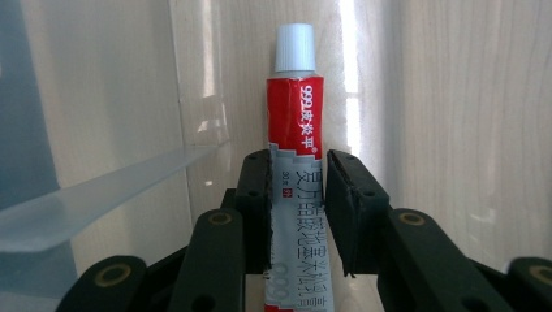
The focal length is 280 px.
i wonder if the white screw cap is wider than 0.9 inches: no
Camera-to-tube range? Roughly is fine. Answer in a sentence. The tube lies at roughly 4 inches from the camera.
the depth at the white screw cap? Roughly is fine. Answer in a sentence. The scene depth at the white screw cap is 4 inches.
